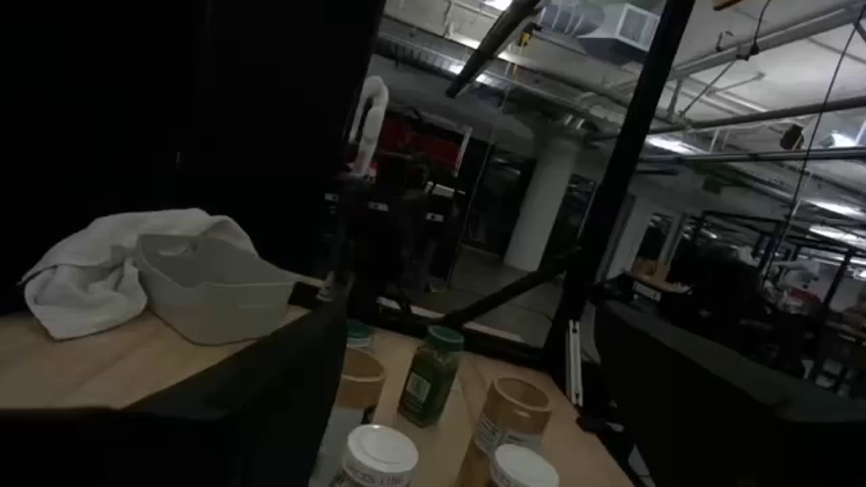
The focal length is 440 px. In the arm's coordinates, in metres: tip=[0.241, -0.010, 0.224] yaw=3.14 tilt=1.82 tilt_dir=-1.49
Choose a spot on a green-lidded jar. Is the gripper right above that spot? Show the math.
Green-lidded jar: at (430, 376)
Spot straight below the gripper: below the picture
Offset right in the picture ≈ 0.031 m
Offset up in the picture ≈ 0.375 m
Picture right, in the arm's axes = (cos(yaw), sin(yaw)) = (cos(3.14), sin(3.14)) = (-1.000, 0.002)
Picture up, in the arm's axes = (-sin(yaw), cos(yaw)) = (-0.002, -1.000)
Move = offset right × picture right + offset up × picture up = 0.031 × (-1.000, 0.002) + 0.375 × (-0.002, -1.000) = (-0.032, -0.375) m
Target = tip + move = (0.241, -0.010) + (-0.032, -0.375) = (0.209, -0.385) m
Distance to move = √((-0.032)² + (-0.375)²) = 0.376 m
Lined up (within 0.02 m)? 0.376 ≥ 0.02, so no
